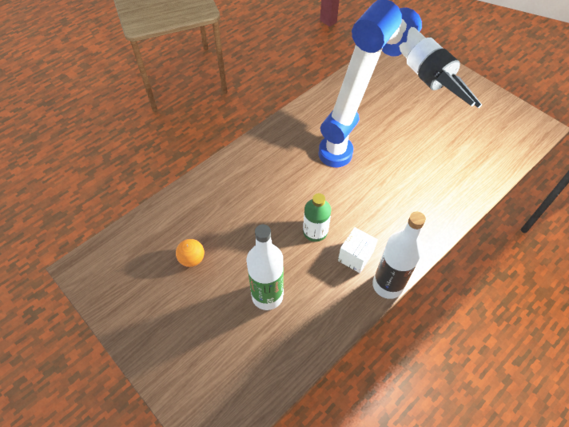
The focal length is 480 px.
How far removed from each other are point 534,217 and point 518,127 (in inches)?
27.88

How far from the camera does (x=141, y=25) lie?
2150 millimetres

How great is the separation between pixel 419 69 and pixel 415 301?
1.128m

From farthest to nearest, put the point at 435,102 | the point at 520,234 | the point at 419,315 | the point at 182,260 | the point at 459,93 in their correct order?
the point at 520,234
the point at 419,315
the point at 435,102
the point at 182,260
the point at 459,93

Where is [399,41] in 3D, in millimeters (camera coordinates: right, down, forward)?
(255, -379, 1068)

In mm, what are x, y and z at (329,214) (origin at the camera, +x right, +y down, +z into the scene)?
(108, 3, 1151)

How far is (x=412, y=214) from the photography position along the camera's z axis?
0.917 meters

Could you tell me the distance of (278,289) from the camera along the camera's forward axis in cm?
105.5

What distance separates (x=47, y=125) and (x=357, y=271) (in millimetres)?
1972

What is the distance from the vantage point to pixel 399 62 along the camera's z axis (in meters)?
1.600

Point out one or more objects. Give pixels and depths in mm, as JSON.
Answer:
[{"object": "bottle", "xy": [399, 258], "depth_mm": 986}, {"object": "box", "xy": [357, 249], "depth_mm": 1140}]

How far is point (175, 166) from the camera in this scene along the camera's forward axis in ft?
7.540

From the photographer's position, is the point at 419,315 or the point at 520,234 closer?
the point at 419,315

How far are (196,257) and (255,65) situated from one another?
180.2 cm

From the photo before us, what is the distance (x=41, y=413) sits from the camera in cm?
169.0

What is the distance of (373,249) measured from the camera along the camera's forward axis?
3.903 ft

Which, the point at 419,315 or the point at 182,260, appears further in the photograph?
the point at 419,315

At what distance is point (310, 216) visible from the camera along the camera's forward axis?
114.4 centimetres
